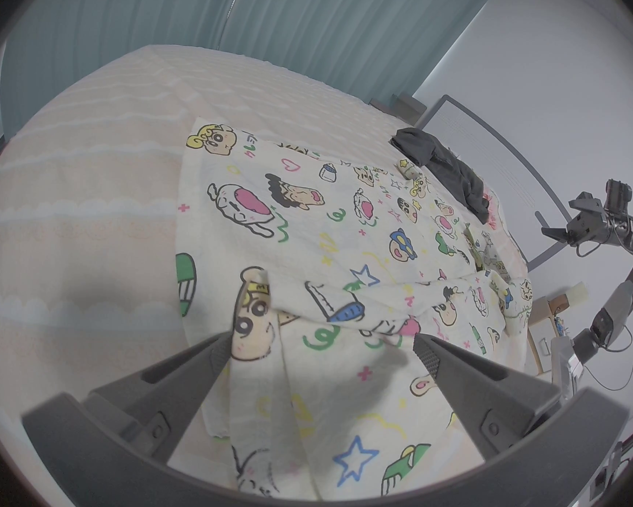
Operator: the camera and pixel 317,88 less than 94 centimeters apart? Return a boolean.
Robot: true
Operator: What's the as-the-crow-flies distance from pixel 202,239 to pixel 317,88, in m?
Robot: 0.840 meters
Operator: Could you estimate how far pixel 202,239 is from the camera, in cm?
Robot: 10.8 centimeters
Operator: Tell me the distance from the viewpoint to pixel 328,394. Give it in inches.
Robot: 3.1 inches
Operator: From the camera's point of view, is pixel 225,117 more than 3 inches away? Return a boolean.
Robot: true
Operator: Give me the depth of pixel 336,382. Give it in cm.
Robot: 8.2 centimeters
